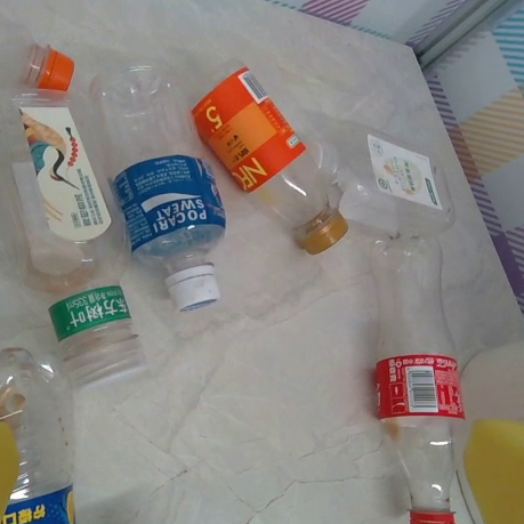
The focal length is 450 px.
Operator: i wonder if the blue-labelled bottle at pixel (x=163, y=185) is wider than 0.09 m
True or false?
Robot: false
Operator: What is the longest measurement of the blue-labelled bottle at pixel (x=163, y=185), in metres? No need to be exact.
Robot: Probably 0.16 m.
